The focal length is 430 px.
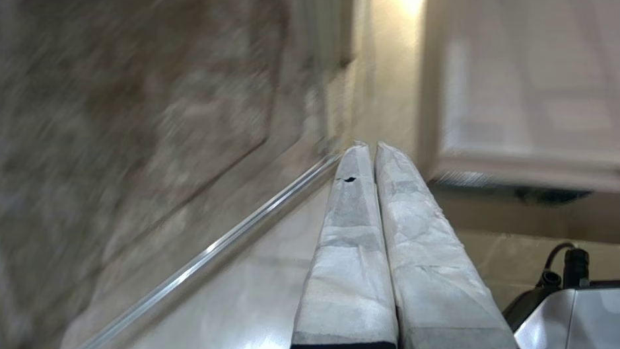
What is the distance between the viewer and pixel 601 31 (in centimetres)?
38.5

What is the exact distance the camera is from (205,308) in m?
0.566

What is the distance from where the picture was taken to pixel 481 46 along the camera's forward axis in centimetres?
39.2

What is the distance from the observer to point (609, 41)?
0.381 metres

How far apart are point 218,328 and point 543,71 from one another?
0.479m

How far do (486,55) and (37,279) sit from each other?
63.1 centimetres

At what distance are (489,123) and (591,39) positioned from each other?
0.131m

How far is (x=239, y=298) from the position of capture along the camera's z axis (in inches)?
22.36

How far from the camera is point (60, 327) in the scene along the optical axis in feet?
1.901

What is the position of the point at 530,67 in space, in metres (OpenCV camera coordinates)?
(0.204, -0.100, 0.387)

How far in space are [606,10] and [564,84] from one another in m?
0.088

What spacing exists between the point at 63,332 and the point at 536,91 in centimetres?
63.5

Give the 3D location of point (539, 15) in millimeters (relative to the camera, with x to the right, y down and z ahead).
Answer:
(218, -152, 397)

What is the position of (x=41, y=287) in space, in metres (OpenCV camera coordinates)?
(-0.366, 0.155, 0.596)

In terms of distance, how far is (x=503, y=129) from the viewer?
36.7cm

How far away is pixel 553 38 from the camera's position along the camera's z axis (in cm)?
39.1

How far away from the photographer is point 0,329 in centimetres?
58.5
